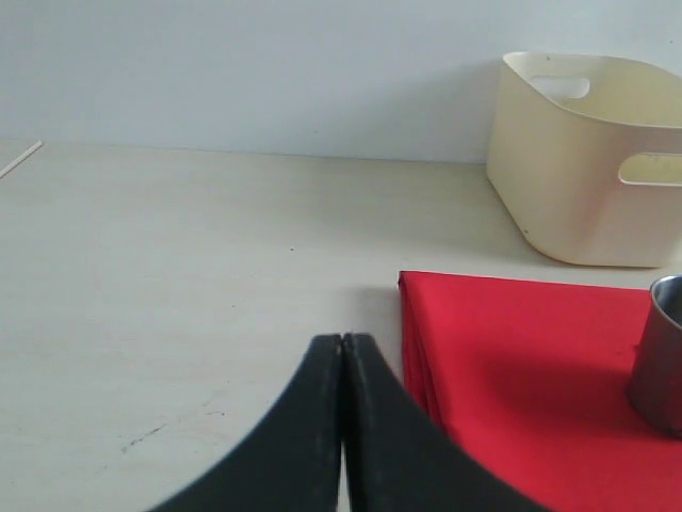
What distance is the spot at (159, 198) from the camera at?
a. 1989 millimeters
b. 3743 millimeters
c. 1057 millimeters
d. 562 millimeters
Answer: d
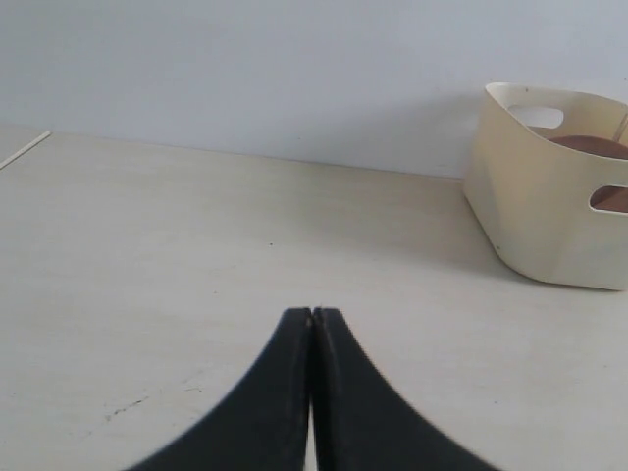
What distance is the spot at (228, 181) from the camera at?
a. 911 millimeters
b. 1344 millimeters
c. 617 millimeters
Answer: c
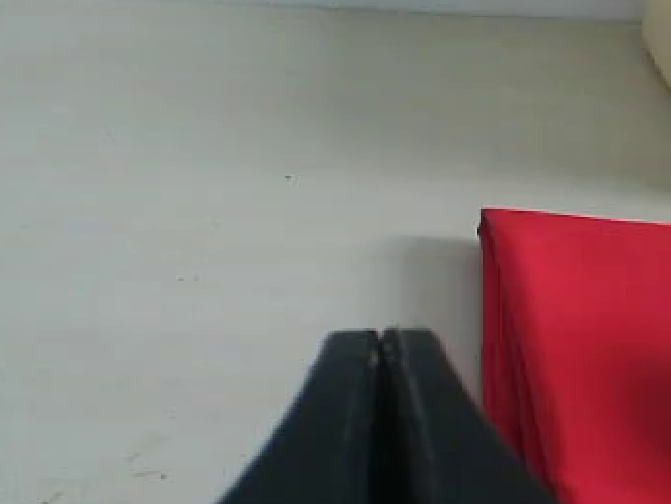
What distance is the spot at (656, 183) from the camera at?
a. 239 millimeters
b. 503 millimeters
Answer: b
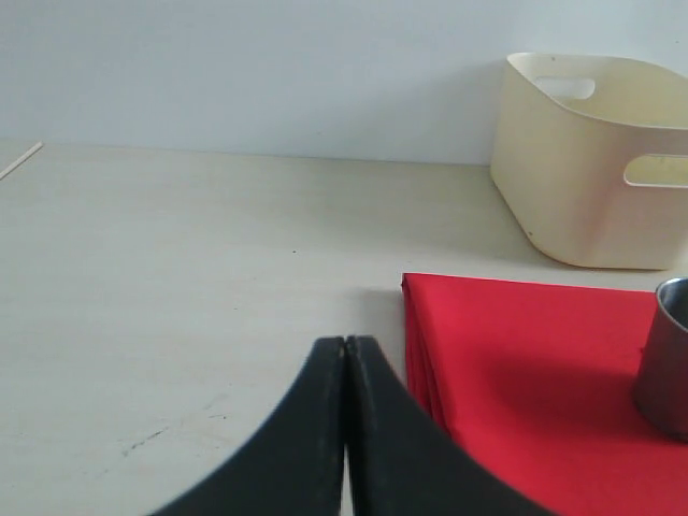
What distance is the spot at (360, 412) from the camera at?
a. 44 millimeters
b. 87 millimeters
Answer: b
